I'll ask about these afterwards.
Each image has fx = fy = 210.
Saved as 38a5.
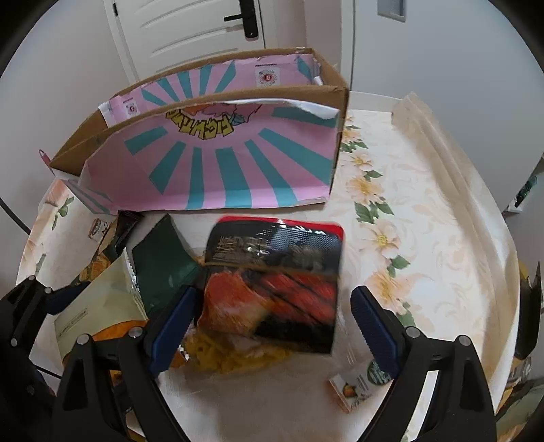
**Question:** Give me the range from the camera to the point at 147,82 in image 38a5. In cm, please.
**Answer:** 20.3

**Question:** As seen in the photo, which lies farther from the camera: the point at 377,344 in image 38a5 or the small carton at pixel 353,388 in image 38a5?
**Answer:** small carton at pixel 353,388 in image 38a5

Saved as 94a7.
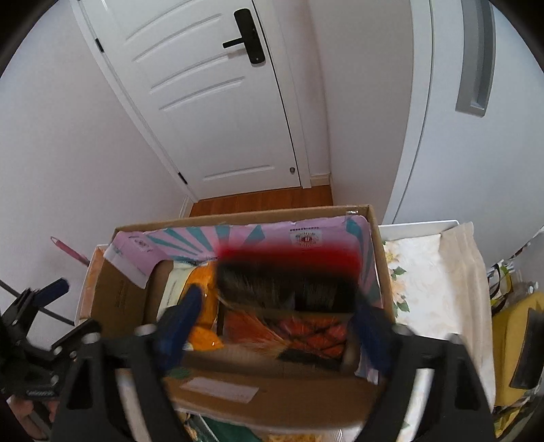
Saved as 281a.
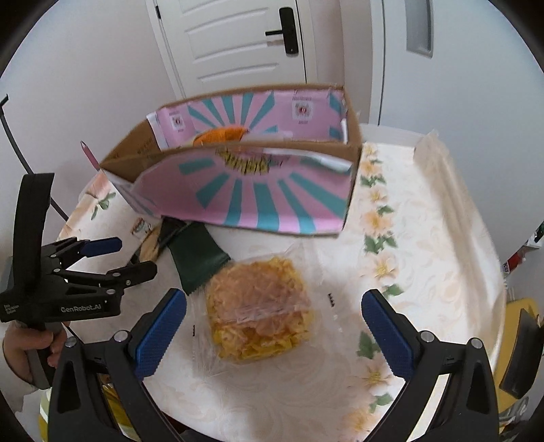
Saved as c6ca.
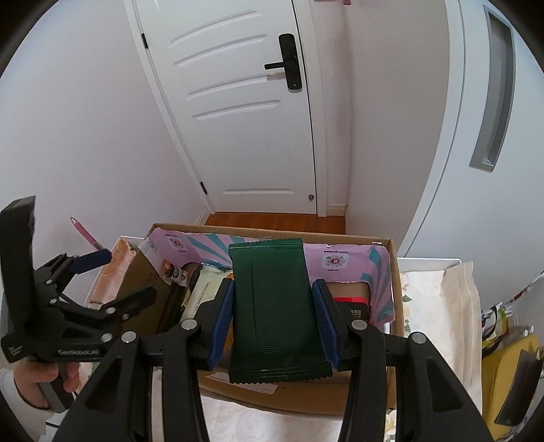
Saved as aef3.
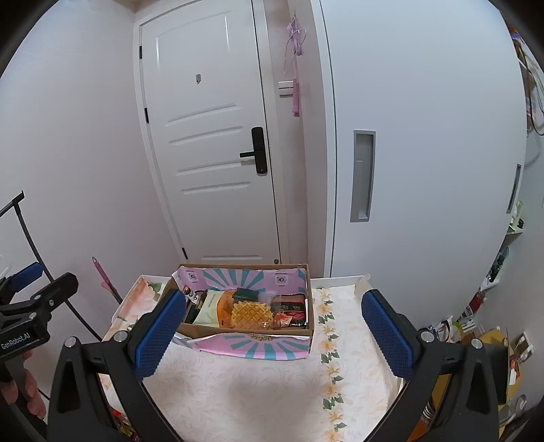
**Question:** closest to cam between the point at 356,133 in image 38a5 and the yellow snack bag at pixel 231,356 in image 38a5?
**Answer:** yellow snack bag at pixel 231,356 in image 38a5

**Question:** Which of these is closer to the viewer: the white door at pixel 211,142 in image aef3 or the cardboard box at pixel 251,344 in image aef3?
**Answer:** cardboard box

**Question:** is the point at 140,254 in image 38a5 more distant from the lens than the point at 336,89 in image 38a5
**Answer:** Yep

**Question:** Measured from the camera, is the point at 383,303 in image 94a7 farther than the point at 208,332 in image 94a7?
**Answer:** Nope

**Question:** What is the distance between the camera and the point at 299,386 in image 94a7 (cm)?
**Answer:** 15.2

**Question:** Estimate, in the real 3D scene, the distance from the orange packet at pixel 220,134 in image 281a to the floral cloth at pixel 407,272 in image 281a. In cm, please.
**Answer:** 28.0

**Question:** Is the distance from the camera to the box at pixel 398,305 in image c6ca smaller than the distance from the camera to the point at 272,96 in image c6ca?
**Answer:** Yep

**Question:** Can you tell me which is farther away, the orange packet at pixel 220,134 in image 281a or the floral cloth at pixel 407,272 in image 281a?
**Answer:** orange packet

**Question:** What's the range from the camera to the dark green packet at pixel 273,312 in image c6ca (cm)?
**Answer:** 10.3

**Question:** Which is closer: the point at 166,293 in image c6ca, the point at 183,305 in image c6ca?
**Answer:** point at 183,305 in image c6ca

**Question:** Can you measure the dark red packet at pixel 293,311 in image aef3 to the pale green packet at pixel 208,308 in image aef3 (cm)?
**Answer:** 18.1

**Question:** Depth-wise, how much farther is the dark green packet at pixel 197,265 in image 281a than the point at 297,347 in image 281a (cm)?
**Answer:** 3.5

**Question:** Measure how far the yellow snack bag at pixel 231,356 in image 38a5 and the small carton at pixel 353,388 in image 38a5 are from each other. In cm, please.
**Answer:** 7.6

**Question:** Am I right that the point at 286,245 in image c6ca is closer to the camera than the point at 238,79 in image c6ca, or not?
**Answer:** Yep

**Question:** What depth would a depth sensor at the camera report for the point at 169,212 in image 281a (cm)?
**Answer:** 23.6

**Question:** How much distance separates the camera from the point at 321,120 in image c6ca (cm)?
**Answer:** 85.4

